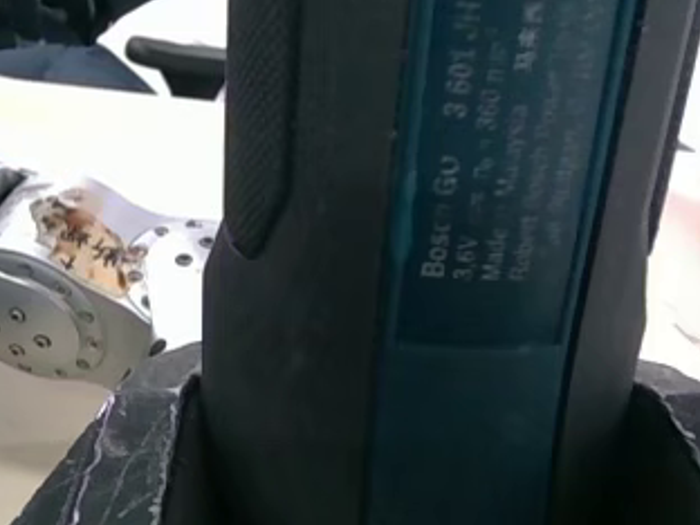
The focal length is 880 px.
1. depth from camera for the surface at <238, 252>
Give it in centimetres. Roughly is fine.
approx. 7 cm
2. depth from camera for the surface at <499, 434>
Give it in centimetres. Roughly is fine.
approx. 7 cm
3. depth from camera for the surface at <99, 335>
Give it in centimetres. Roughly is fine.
approx. 28 cm
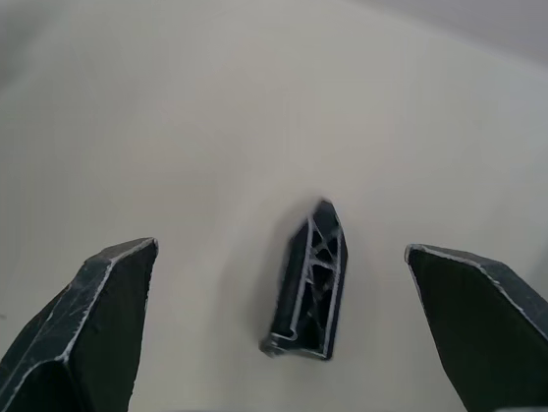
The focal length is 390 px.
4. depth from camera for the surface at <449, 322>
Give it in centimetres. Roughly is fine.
approx. 9 cm
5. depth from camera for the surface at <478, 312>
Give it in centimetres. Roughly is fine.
approx. 7 cm
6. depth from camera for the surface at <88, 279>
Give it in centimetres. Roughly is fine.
approx. 7 cm
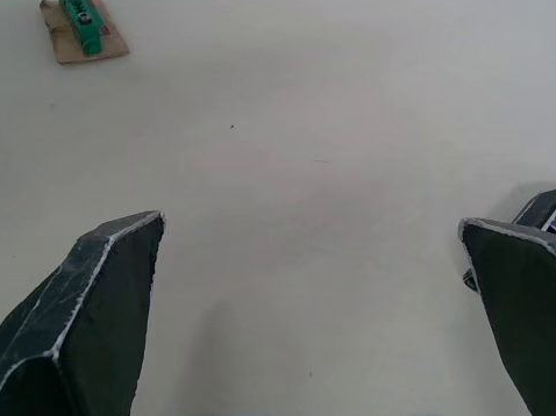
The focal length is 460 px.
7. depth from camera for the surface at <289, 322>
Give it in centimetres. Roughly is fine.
approx. 13 cm
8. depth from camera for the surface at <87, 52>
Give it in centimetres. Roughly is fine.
approx. 19 cm
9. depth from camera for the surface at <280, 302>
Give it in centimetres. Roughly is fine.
approx. 13 cm
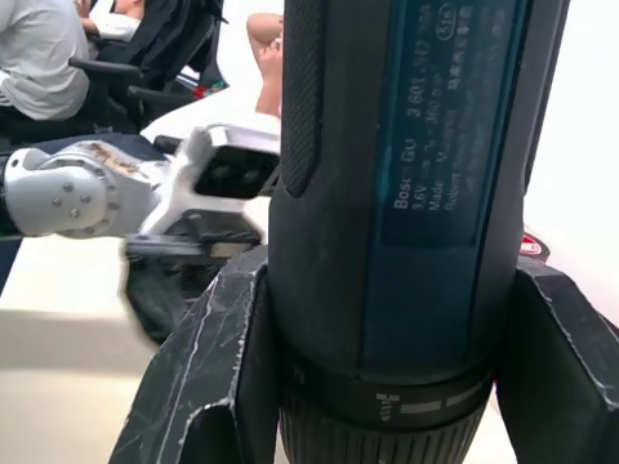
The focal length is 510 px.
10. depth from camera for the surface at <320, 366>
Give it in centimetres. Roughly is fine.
approx. 7 cm
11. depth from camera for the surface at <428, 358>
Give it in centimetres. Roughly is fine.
approx. 7 cm
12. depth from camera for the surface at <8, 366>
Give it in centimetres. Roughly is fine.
approx. 37 cm
